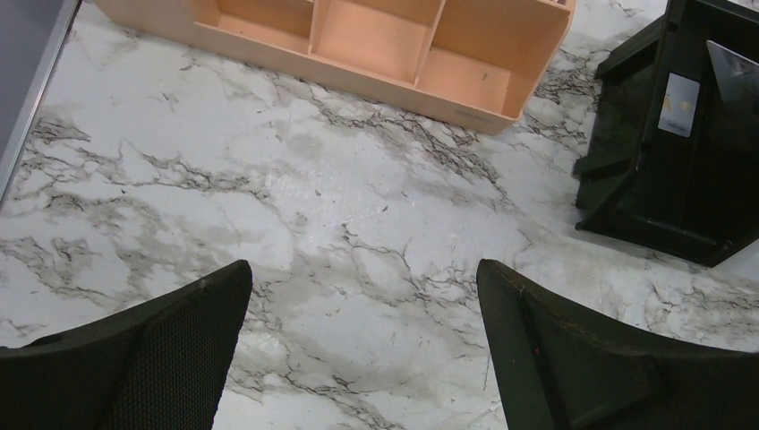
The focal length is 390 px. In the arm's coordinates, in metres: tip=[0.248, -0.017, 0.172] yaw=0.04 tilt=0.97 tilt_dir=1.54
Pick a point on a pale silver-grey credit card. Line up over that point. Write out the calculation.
Pale silver-grey credit card: at (681, 98)
Spot straight below the gripper: (350, 261)
Gap right in the image: about 0.298 m
Gap up in the image: about 0.144 m
Image right, in the arm's axes = (cos(yaw), sin(yaw)) = (cos(0.04), sin(0.04)) = (0.999, 0.040)
Image up, in the arm's axes = (-sin(yaw), cos(yaw)) = (-0.040, 0.999)
Move = gap right * image right + gap up * image up = 0.298 * (0.999, 0.040) + 0.144 * (-0.040, 0.999) = (0.292, 0.156) m
New position = tip + move = (0.248, -0.017) + (0.292, 0.156) = (0.540, 0.139) m
Length of the move = sqrt(0.292^2 + 0.156^2) = 0.331 m
Lined up before moving (within 0.02 m)? 0.331 >= 0.02, so no
